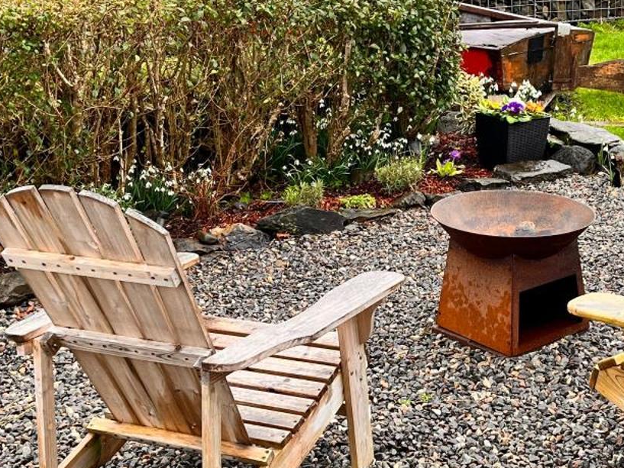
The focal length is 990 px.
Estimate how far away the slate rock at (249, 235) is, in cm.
529.3
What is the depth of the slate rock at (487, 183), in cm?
623.4
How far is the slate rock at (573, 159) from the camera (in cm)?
657.8
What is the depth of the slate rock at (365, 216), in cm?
564.5
